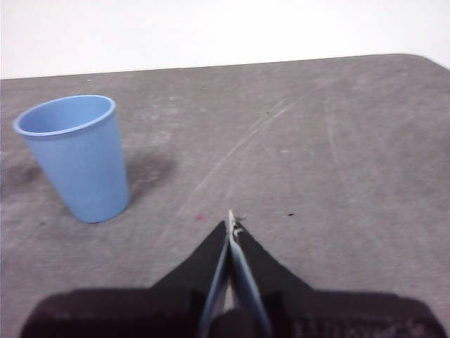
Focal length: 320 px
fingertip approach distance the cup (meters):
0.131
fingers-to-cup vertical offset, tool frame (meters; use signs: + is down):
-0.005
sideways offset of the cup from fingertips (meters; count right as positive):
-0.126
